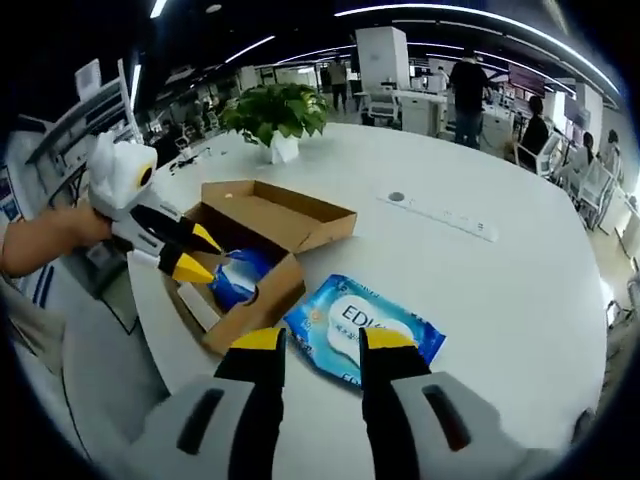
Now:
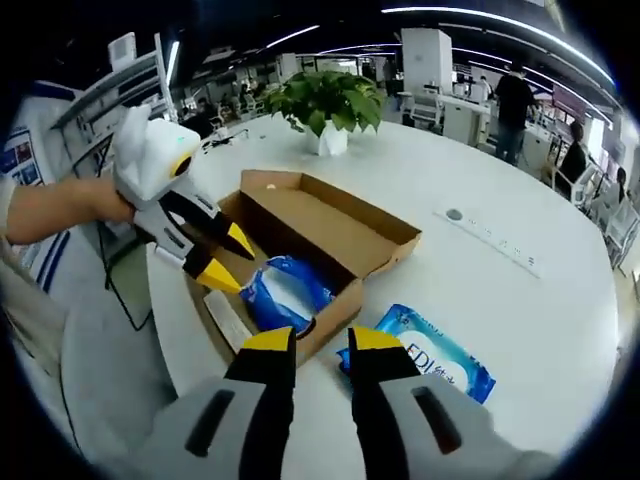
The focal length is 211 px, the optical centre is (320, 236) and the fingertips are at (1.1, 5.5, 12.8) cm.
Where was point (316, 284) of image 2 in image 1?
[264, 266]
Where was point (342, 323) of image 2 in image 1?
[287, 294]
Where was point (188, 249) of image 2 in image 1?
[160, 247]
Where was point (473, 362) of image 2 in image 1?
[415, 318]
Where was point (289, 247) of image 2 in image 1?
[244, 242]
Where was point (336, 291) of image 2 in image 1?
[273, 266]
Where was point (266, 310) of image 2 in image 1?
[225, 291]
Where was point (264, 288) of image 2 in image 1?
[223, 275]
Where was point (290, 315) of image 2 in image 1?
[243, 291]
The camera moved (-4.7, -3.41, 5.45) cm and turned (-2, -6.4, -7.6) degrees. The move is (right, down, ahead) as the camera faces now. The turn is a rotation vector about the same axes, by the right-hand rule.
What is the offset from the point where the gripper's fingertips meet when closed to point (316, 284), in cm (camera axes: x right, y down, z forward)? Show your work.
Same point in image 1: (264, 266)
Lens distortion: small
Corrected for the turn = (264, 266) rotated by (2, 6.4, 7.6) degrees = (286, 252)
Parallax in y = 252 − 284 = -32 px
Pixels from centre = 252 − 236 = 16 px
Depth = (focal length × move down − pixels from centre × move ahead) / parallax = (211 × (-3.41) − 16 × 5.45) / (-32) = (-719.51 − 87.2) / (-32) = -806.71 / (-32) = 25.2 cm
Right of the camera ≈ -0.6 cm
Down from the camera ≈ 5.9 cm
Offset = (right, down, depth) − fingertips = (-0.6, 5.9, 25.2) − (1.1, 5.5, 12.8) = (-1.7, 0.4, 12.4) cm
Between the fingers? no
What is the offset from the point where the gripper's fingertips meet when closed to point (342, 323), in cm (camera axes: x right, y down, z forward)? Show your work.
Same point in image 1: (287, 294)
Lens distortion: too large to triangulate
Estimated depth ≈ 23.1 cm
Right of the camera ≈ 2.6 cm
Down from the camera ≈ 10.2 cm
Offset = (right, down, depth) − fingertips = (2.6, 10.2, 23.1) − (1.1, 5.5, 12.8) = (1.5, 4.7, 10.3) cm
Between the fingers? no
